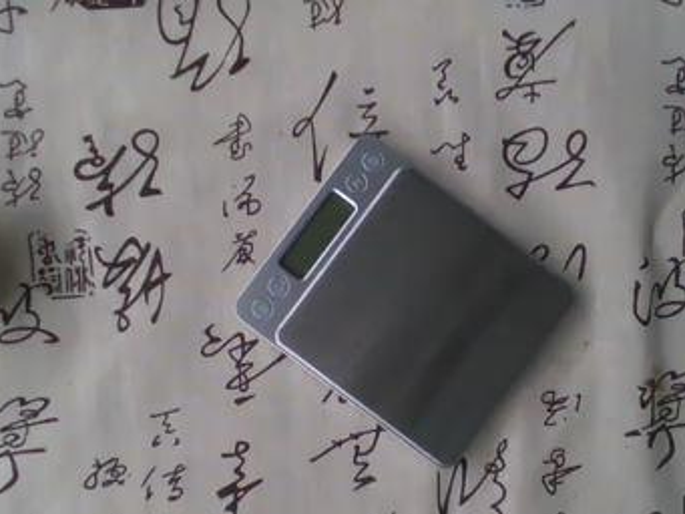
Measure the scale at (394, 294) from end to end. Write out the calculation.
Physical size ≈ 12.3 cm
Edge pixels: (298, 220), (514, 381)
Apparent size = sqrt((514 - 298)^2 + (381 - 220)^2) = 269 px
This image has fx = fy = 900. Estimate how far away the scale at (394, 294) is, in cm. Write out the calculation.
Distance = focal length * physical size / apparent size = 900 * 12.3 / 269 = 41.2 cm
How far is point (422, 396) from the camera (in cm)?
41.2
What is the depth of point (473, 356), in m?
0.413
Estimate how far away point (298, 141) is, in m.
0.420
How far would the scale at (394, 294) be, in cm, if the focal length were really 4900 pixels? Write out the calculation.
Distance = focal length * physical size / apparent size = 4900 * 12.3 / 269 = 224.1 cm
